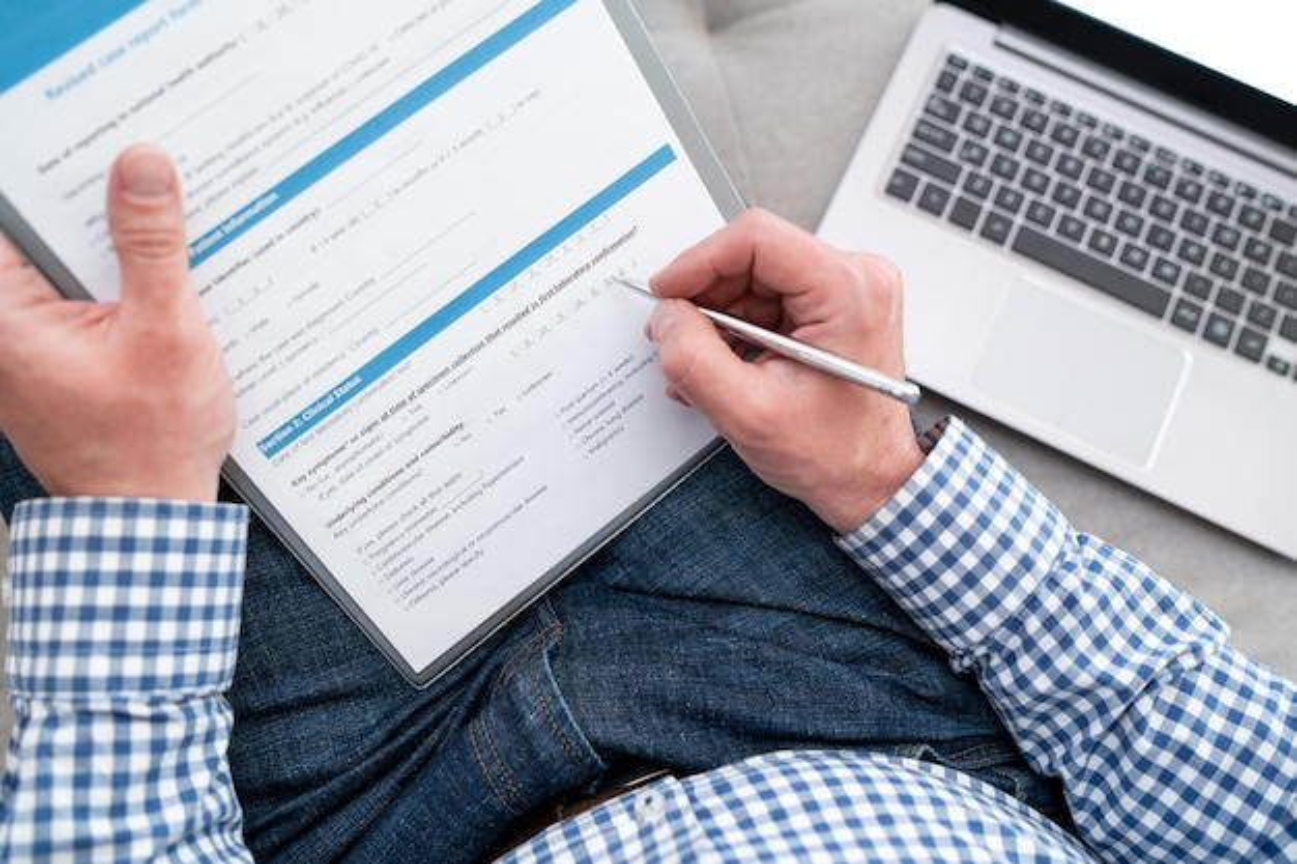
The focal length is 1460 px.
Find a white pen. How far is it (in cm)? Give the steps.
Pixel: (798, 351)
Edges: (614, 278), (918, 396)
Apparent size = √((918 − 614)² + (396 − 278)²) = 326 px
True size ≈ 13.7 cm
Depth = focal length × true size / apparent size = 1460 × 13.7 / 326 = 61.4 cm
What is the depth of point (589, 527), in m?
0.671
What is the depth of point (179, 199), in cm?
56.7
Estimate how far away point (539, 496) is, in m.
0.654
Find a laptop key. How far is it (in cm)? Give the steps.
Pixel: (1092, 272)
Edges: (1016, 237), (1169, 305)
Apparent size = √((1169 − 1016)² + (305 − 237)²) = 167 px
True size ≈ 8.7 cm
Depth = focal length × true size / apparent size = 1460 × 8.7 / 167 = 76.1 cm
